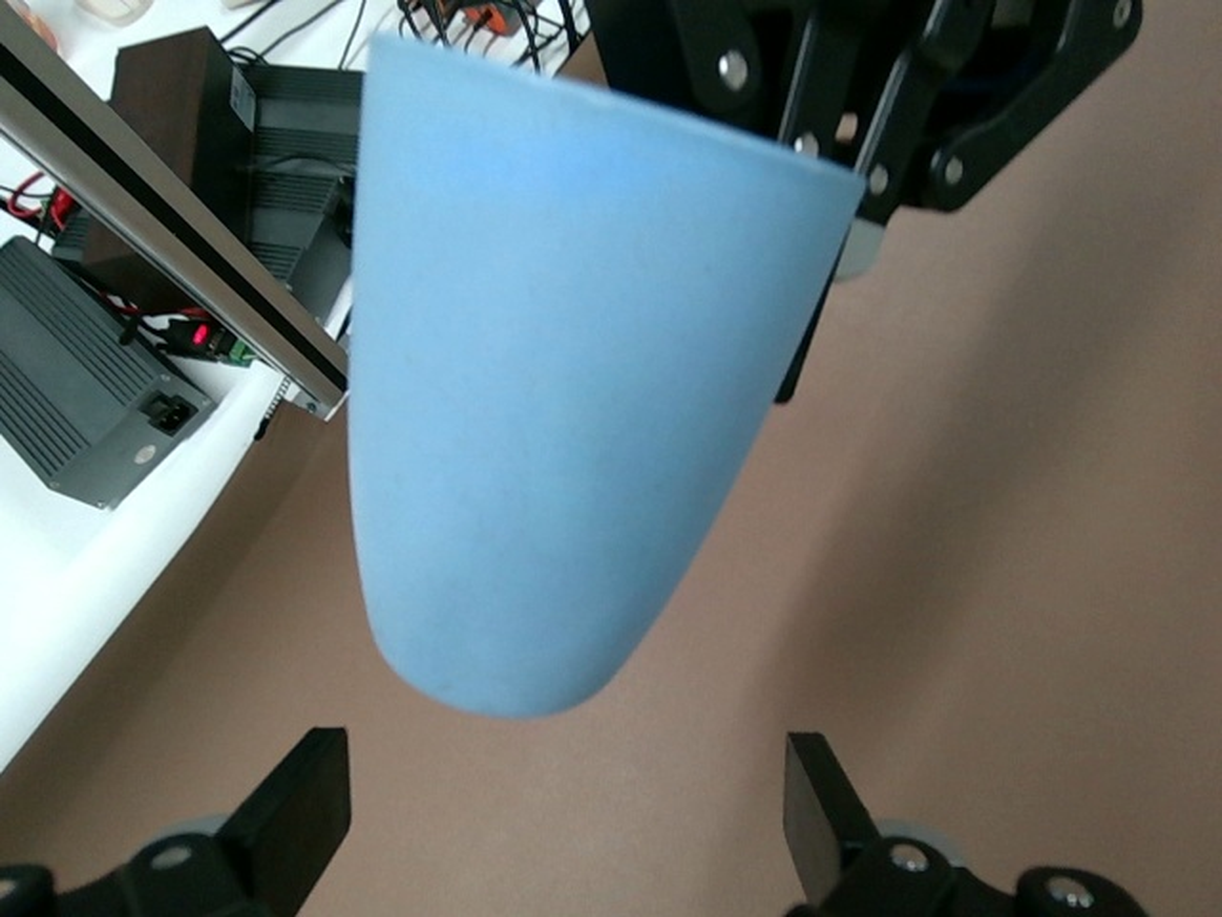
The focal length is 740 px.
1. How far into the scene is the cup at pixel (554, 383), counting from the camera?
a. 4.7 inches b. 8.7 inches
a.
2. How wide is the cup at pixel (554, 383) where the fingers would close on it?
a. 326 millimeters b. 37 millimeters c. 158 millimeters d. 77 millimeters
d.
